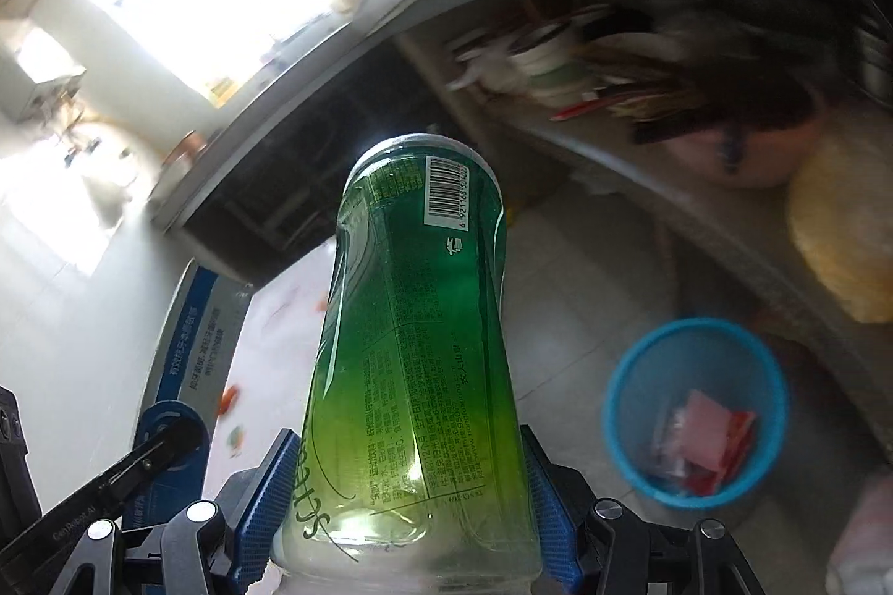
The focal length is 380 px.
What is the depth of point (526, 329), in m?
0.872
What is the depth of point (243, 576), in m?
0.064
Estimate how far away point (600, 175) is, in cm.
50.2
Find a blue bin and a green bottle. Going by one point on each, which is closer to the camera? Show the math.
Blue bin: at (624, 367), depth: about 47.0 cm
Green bottle: at (416, 367), depth: about 9.3 cm
Comparison: 9.3 < 47.0
Answer: green bottle
